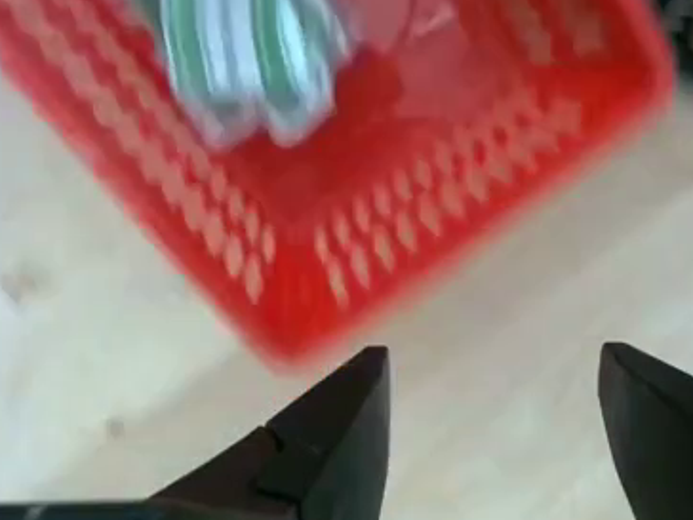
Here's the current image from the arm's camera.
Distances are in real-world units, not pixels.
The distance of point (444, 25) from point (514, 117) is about 34 millimeters.
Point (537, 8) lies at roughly 155 millimeters from the camera.
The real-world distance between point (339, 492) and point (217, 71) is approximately 112 millimeters.
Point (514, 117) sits 164 millimeters from the camera.
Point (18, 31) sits 124 millimeters from the camera.
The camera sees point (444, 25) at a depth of 172 millimeters.
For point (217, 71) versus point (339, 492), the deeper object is point (217, 71).
